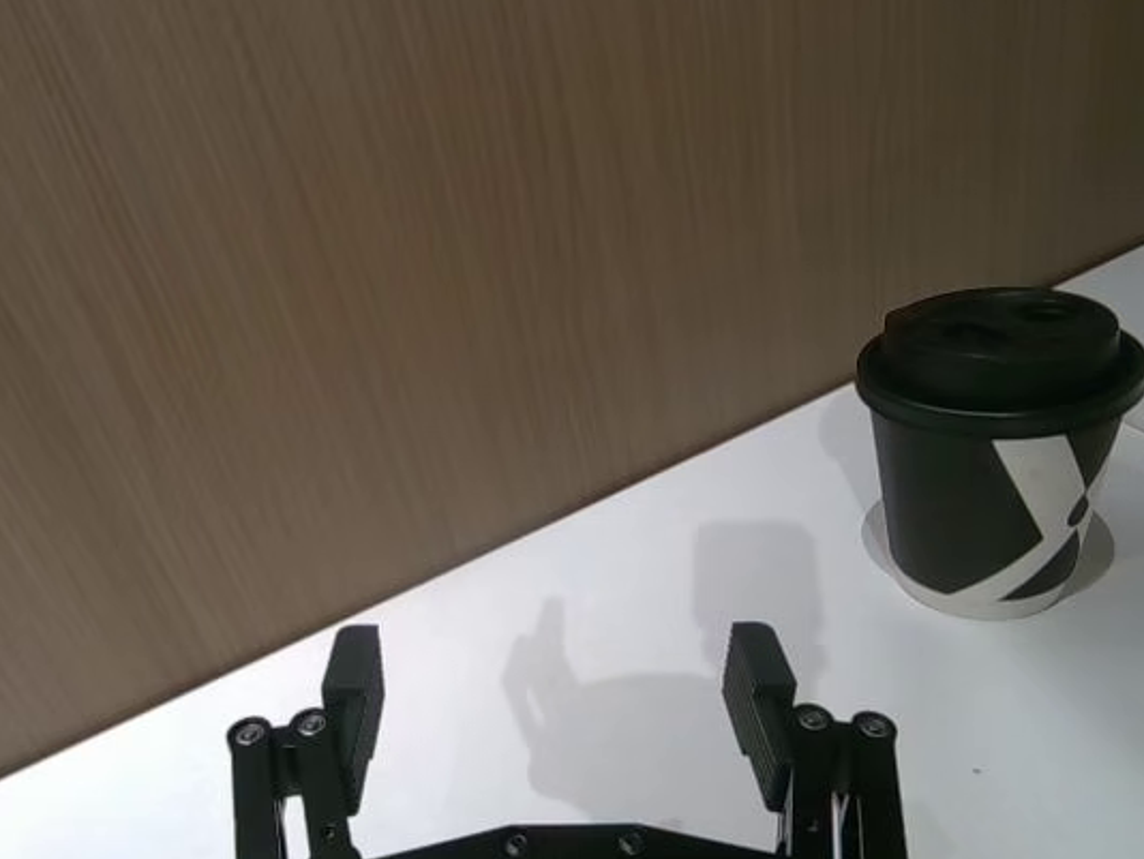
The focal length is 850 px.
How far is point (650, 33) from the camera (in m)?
0.364
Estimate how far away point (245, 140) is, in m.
0.309
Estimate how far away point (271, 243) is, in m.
0.326
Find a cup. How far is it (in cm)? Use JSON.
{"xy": [999, 498], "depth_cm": 28.1}
